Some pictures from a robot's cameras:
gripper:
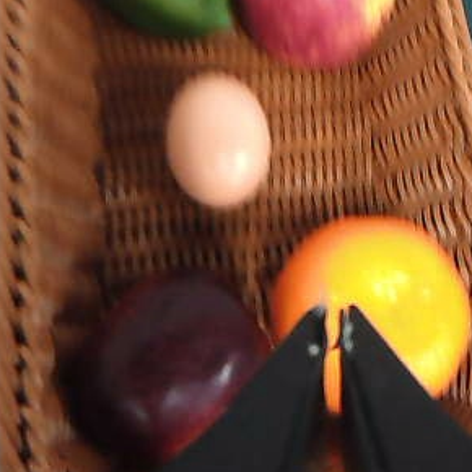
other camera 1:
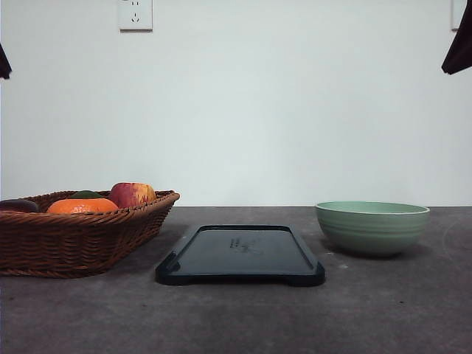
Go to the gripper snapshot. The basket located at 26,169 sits 255 millimetres from the camera.
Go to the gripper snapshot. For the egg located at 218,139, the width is 42 millimetres.
